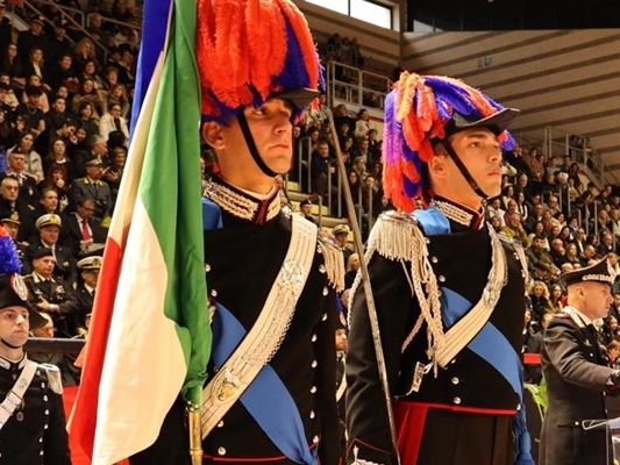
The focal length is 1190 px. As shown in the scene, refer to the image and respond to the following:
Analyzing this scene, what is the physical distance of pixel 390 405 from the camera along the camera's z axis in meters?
2.98

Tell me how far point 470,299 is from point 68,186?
777 cm

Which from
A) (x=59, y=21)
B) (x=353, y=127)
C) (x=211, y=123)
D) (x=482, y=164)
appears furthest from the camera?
(x=353, y=127)

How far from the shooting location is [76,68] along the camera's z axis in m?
13.1

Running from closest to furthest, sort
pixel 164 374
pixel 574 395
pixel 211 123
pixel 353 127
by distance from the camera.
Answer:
pixel 164 374 → pixel 211 123 → pixel 574 395 → pixel 353 127

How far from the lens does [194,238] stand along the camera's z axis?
238cm

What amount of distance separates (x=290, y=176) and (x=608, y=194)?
8.53 meters

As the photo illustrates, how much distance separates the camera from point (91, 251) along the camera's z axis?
9455mm

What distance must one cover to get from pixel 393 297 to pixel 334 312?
56cm

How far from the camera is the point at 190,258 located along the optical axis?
2370 mm

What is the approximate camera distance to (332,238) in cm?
282

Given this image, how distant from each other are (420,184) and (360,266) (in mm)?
692

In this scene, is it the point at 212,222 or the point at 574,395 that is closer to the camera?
the point at 212,222

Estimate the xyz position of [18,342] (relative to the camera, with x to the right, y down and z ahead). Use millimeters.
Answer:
(-1183, 446, 4857)

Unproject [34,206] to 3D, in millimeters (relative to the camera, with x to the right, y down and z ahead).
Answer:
(-2281, -217, 9914)

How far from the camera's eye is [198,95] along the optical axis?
97.3 inches

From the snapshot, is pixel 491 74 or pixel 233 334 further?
pixel 491 74

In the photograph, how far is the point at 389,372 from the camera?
3.26 m

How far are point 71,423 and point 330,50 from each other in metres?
19.8

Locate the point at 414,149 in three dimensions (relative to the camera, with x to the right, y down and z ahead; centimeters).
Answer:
(31, -24, 347)

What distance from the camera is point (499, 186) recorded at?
3.44 metres

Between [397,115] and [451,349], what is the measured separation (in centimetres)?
73
